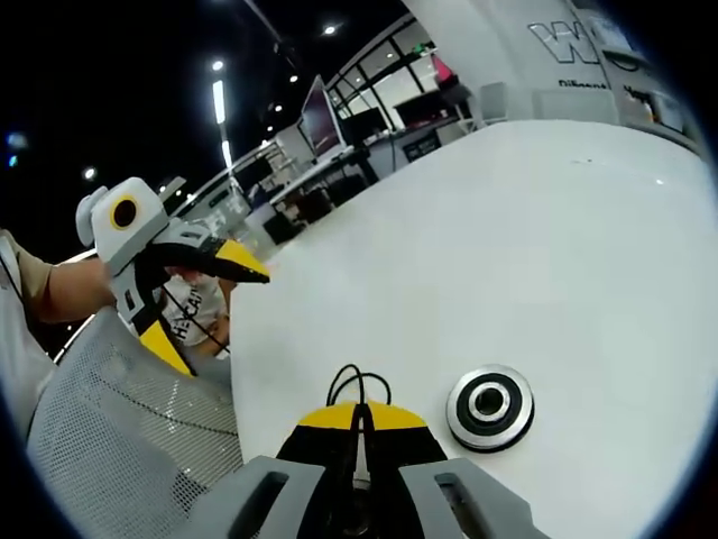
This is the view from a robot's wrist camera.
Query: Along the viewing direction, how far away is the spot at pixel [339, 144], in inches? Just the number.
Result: 21.5
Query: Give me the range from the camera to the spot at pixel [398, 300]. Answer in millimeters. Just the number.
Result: 201
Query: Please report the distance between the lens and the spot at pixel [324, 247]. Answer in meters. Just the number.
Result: 0.381
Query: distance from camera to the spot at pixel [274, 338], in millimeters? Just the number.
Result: 246
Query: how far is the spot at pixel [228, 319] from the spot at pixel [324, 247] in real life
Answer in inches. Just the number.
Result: 26.1
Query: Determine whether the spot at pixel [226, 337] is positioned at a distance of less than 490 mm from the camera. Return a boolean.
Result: False
